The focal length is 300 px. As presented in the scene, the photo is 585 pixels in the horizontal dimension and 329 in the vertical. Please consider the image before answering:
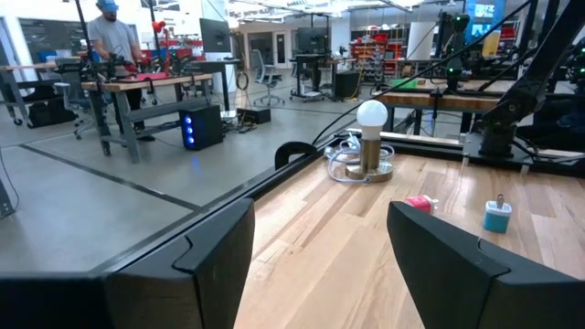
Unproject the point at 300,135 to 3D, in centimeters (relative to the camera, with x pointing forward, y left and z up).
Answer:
(359.2, -6.8, 38.0)

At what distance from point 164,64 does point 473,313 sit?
10.607 feet

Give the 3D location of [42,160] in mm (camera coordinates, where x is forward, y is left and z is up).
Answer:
(3091, 2661, 72)

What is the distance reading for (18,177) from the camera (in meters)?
2.650

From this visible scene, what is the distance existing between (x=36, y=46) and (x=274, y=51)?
3.406 metres

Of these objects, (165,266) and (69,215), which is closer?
(165,266)

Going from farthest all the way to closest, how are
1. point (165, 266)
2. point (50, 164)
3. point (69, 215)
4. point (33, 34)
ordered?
point (33, 34) → point (50, 164) → point (69, 215) → point (165, 266)

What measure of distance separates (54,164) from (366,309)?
3653 millimetres

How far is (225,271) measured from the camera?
0.074 m

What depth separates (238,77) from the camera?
15.101 ft

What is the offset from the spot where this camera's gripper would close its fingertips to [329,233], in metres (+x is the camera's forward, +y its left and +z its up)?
(0.317, -0.040, -0.076)

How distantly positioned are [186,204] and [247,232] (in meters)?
2.162

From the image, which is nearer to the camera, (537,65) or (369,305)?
(369,305)

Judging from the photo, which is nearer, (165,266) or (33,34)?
(165,266)

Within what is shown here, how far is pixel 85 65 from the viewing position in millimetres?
2950

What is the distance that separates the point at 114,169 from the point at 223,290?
3.171 metres

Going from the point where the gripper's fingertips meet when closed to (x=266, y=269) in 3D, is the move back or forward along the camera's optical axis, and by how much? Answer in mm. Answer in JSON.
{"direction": "forward", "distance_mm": 251}

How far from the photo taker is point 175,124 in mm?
3470

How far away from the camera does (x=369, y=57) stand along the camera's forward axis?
445.7cm

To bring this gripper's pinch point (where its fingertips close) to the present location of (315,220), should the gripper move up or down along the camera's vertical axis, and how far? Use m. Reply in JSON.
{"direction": "down", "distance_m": 0.064}

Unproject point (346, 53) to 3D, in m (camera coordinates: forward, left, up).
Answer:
(4.596, -0.813, 1.769)

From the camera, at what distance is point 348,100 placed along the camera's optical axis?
476.4 centimetres

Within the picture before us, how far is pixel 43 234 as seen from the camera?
1783 millimetres

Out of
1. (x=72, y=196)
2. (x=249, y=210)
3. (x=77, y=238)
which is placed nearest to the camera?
(x=249, y=210)

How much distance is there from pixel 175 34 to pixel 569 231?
486.3 centimetres

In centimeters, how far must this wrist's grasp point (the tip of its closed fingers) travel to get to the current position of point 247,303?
24.5

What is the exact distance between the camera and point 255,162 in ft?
9.272
